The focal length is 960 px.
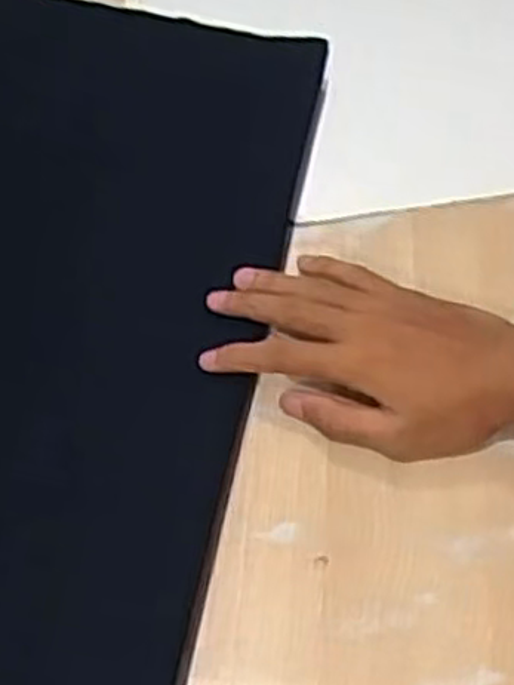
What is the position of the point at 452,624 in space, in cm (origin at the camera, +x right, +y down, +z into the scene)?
(10.7, 15.4, 50.5)

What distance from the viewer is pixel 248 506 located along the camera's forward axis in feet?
1.80

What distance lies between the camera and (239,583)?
52.8 cm

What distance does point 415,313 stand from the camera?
0.55 metres

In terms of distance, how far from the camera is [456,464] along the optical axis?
0.55 metres

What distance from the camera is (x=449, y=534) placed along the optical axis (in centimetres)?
53.1

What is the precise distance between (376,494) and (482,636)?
0.329ft

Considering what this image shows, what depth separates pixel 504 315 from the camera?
1.920 feet

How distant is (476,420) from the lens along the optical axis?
1.725 ft

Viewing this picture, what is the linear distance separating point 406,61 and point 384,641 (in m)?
0.42

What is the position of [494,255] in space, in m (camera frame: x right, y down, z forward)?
(0.151, -0.054, 0.605)

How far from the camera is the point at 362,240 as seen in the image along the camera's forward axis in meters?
0.62

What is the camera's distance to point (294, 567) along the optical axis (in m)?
0.53

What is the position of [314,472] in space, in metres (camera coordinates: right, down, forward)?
(0.034, 0.076, 0.554)
